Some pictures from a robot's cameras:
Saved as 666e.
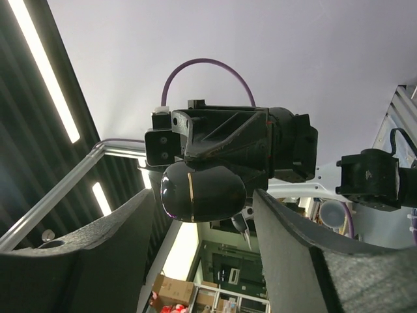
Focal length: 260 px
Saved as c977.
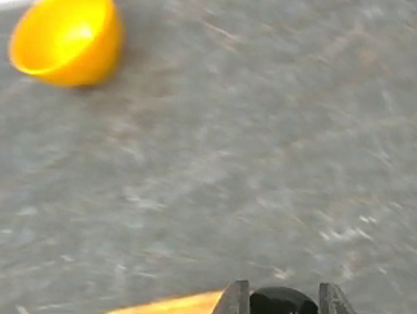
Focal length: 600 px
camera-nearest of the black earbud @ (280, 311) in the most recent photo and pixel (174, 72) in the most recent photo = the black earbud @ (280, 311) in the most recent photo
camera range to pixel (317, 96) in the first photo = 0.7 meters
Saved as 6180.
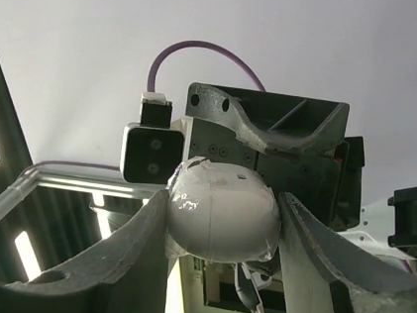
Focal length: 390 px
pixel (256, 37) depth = 0.7 meters
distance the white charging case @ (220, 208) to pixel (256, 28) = 0.6 meters
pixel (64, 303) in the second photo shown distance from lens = 0.5 meters
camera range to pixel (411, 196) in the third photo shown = 0.4 meters
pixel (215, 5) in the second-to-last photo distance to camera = 0.6 meters
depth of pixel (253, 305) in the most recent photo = 0.8 meters
